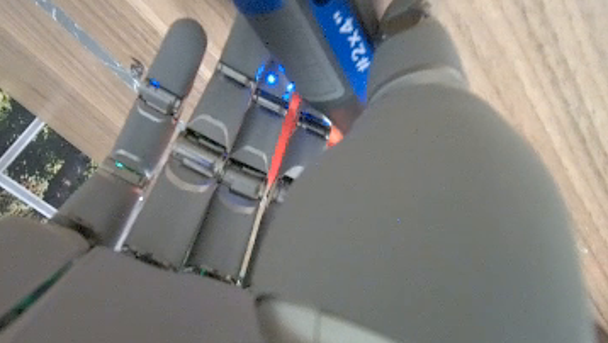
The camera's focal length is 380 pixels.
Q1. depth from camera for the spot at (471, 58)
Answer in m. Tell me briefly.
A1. From the lens, the spot at (471, 58) is about 0.148 m away.

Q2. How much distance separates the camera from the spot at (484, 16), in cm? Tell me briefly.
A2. From where the picture was taken, the spot at (484, 16) is about 13.4 cm away.

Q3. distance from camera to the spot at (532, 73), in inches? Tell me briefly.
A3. The spot at (532, 73) has a depth from the camera of 5.7 in.

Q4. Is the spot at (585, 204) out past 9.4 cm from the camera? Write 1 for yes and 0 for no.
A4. 1

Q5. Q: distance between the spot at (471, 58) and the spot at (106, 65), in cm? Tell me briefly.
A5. The spot at (471, 58) and the spot at (106, 65) sit about 23.9 cm from each other.

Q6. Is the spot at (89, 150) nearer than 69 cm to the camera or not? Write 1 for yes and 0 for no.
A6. 1

